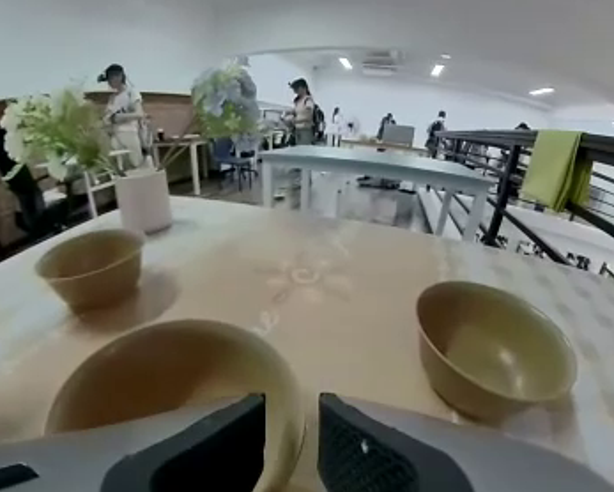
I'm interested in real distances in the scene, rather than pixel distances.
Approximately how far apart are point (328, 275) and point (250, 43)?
4654 millimetres

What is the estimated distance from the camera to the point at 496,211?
126.5cm

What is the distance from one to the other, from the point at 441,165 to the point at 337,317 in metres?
1.533

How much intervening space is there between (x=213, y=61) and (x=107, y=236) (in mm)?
4660

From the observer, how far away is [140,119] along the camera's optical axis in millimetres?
2248

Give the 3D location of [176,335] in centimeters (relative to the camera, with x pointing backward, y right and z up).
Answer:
(-13.4, -7.3, -4.9)

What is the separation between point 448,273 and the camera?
1.023 ft

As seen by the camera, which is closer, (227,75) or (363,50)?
(227,75)

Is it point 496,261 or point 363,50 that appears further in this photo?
point 363,50

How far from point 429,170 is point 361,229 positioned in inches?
37.76

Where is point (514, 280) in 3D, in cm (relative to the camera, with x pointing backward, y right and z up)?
(-30.5, 27.3, -4.1)

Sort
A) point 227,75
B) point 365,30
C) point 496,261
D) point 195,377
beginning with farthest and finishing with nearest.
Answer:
point 365,30 → point 496,261 → point 227,75 → point 195,377

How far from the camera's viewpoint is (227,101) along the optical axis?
32.0 centimetres

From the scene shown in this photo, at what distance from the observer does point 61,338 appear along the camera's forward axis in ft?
0.546

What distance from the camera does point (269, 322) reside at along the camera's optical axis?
215 millimetres

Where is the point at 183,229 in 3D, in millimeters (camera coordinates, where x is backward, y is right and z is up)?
(-395, -194, 28)

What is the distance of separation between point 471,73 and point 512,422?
17.335ft

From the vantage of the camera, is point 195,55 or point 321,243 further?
point 195,55

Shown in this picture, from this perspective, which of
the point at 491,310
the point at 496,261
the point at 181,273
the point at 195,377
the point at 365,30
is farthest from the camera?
the point at 365,30

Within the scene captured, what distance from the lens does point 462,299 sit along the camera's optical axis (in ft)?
0.639

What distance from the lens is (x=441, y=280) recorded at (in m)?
0.295

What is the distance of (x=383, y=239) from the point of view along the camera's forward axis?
1.297ft

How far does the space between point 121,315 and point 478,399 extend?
10.83 inches
